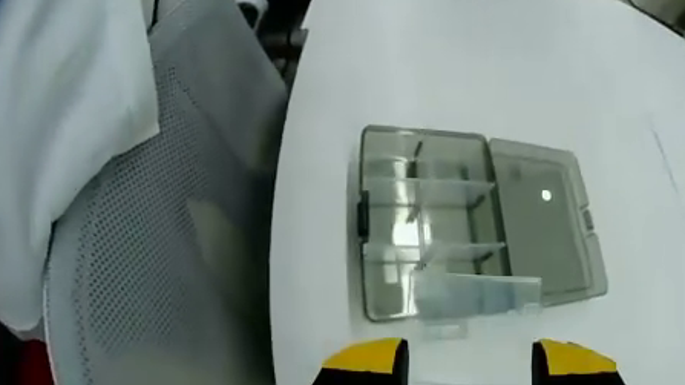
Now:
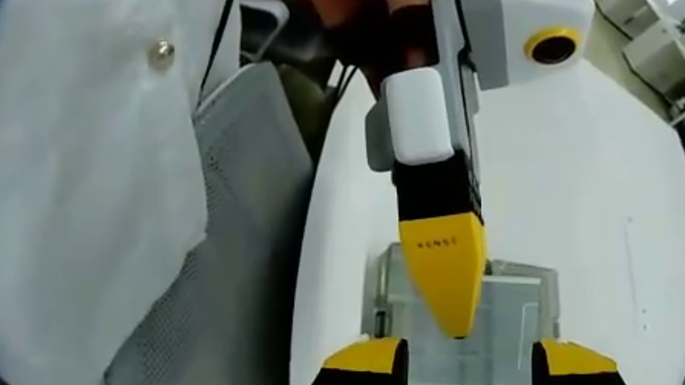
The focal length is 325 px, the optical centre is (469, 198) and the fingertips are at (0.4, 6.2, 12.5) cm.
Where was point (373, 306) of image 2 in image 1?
[354, 202]
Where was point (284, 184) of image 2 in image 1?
[254, 107]
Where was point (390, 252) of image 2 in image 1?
[364, 133]
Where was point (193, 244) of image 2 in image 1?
[144, 134]
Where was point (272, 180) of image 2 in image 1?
[238, 96]
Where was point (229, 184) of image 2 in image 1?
[188, 90]
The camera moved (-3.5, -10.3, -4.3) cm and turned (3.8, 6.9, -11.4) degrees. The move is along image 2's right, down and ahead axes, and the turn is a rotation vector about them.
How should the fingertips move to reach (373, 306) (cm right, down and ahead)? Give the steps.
In image 1: (354, 202)
Lens distortion: too large to triangulate
Estimated depth ≈ 30.9 cm
Right of the camera ≈ -9.8 cm
Down from the camera ≈ 11.0 cm
Offset = (right, down, depth) − fingertips = (-9.8, 11.0, 30.9) − (0.4, 6.2, 12.5) = (-10.2, 4.8, 18.4) cm
Would closing now pinch that exact spot? no
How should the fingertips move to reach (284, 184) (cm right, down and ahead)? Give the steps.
In image 1: (254, 107)
Lens distortion: too large to triangulate
Estimated depth ≈ 27.6 cm
Right of the camera ≈ -17.8 cm
Down from the camera ≈ -1.3 cm
Offset = (right, down, depth) − fingertips = (-17.8, -1.3, 27.6) − (0.4, 6.2, 12.5) = (-18.2, -7.5, 15.1) cm
Would closing now pinch that exact spot? no
